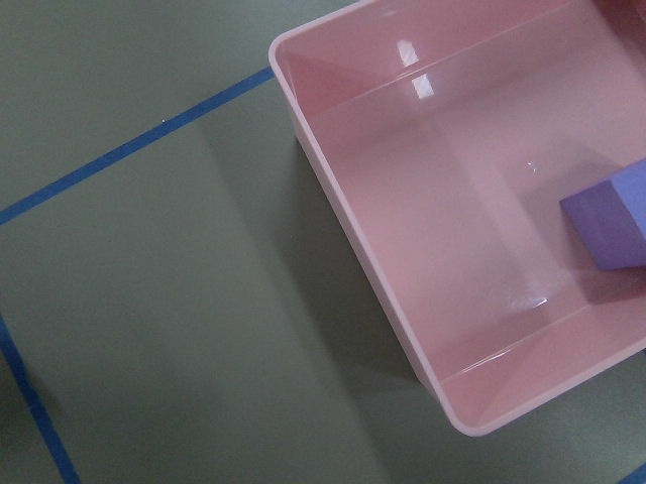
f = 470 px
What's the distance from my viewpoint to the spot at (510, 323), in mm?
344 mm.

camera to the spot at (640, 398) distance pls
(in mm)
339 mm.

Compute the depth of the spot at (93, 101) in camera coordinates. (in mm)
369 mm.

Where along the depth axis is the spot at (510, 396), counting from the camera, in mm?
258 mm.

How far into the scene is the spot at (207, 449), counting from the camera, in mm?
330 mm.

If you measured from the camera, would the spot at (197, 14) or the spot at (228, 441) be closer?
The spot at (228, 441).

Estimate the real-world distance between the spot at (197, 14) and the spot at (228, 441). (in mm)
333 mm.

